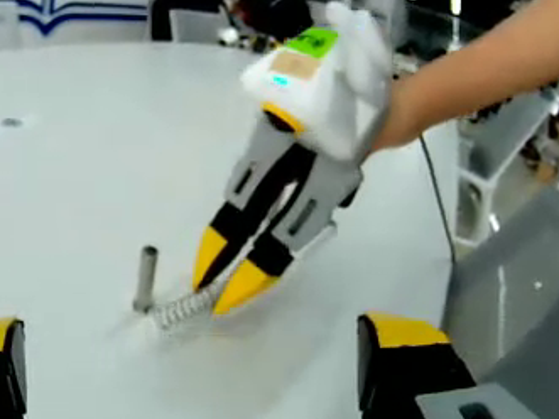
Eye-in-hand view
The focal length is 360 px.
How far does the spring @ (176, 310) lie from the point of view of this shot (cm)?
Its depth is about 24.2 cm.

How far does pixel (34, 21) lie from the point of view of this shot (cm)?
Its depth is about 159.9 cm.

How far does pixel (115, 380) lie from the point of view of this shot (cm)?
Its depth is about 19.5 cm.

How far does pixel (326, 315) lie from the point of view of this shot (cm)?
Its depth is about 30.7 cm.

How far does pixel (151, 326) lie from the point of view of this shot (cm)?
Its depth is about 24.2 cm.

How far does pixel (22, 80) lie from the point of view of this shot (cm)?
Its depth is about 57.1 cm.

